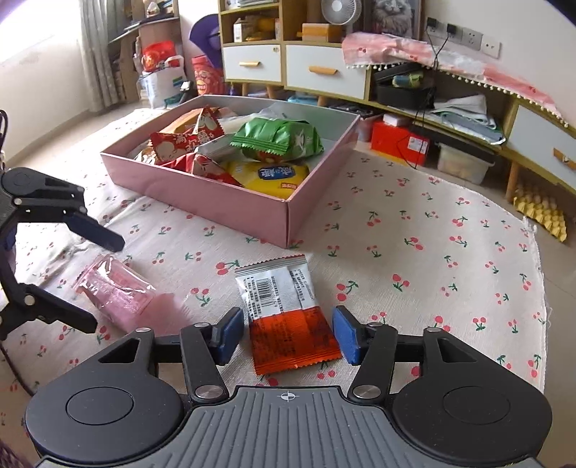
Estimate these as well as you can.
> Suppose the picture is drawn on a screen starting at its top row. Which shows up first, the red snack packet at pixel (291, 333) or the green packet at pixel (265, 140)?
The green packet
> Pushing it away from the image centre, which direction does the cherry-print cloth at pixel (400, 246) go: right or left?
Right
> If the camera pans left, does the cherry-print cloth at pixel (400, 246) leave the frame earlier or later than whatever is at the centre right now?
Earlier
